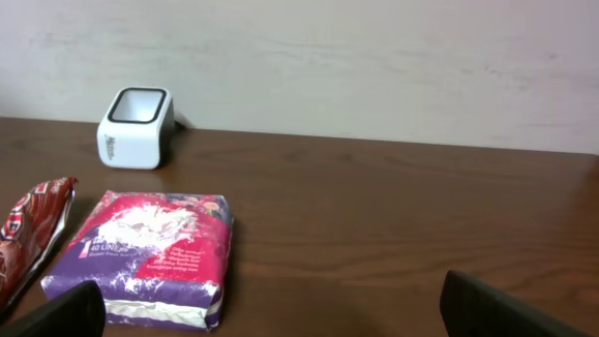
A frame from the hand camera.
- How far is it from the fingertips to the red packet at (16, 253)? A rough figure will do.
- about 280 mm
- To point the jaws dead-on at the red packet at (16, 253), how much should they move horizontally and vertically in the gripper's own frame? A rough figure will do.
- 210 mm left; 98 mm down
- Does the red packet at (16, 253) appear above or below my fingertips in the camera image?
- above
